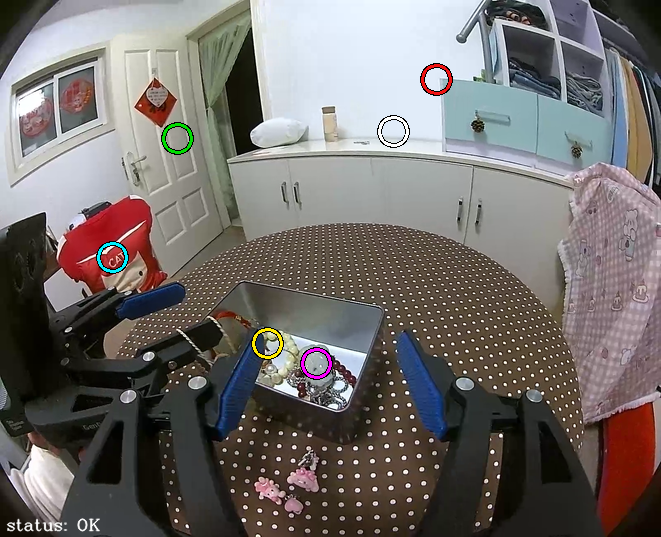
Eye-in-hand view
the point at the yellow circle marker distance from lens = 252 millimeters
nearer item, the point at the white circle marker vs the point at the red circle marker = the point at the red circle marker
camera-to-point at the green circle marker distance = 1554 millimeters
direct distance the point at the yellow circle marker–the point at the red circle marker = 1310 millimeters
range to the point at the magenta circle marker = 211 millimeters
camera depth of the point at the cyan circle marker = 700 millimeters
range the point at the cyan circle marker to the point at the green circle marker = 1358 millimeters
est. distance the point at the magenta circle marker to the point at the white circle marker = 1282 millimeters
